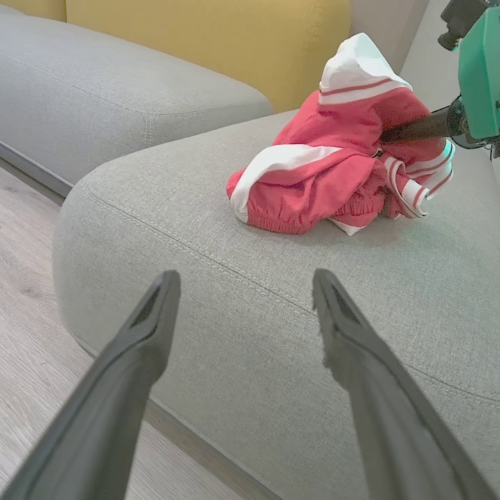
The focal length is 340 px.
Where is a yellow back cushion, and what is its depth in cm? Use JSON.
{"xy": [230, 42], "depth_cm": 107.1}
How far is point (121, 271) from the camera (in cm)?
36.0
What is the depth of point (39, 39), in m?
0.879
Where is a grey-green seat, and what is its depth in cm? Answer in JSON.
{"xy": [244, 236], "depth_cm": 33.7}
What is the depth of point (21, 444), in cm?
43.8
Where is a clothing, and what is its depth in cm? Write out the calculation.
Position in the image: (326, 174)
Opposite edges: (293, 234), (412, 90)
Size in pixels = sqrt((412 - 293)^2 + (234 - 90)^2) = 187 px
Physical size: about 17.2 cm
Distance = focal length * physical size / size in pixels = 340 * 17.2 / 187 = 31.3 cm
